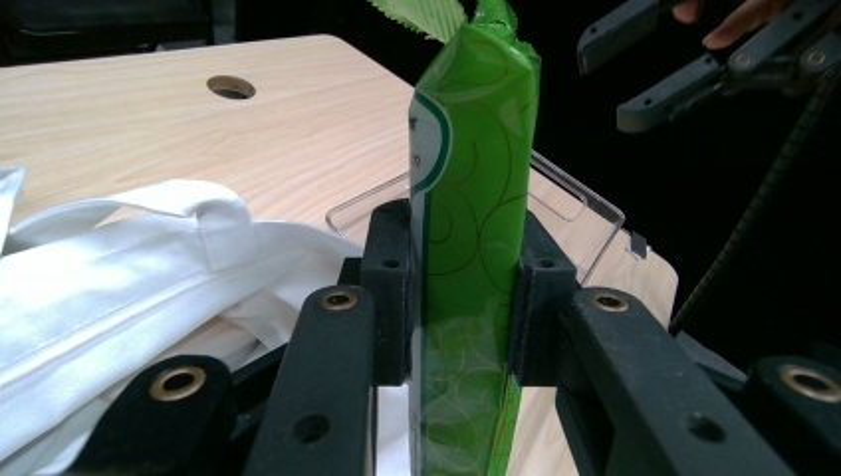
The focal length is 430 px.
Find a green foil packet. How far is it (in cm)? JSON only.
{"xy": [475, 104], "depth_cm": 7.5}
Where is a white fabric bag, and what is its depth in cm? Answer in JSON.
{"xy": [118, 286], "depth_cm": 19.1}
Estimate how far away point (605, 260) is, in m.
0.485
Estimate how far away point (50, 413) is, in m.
0.177
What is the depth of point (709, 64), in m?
0.182
